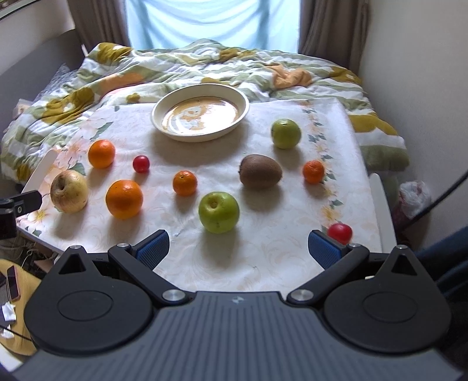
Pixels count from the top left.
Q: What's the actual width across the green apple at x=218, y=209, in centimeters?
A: 5.0 cm
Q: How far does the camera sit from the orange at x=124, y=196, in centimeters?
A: 26.9 cm
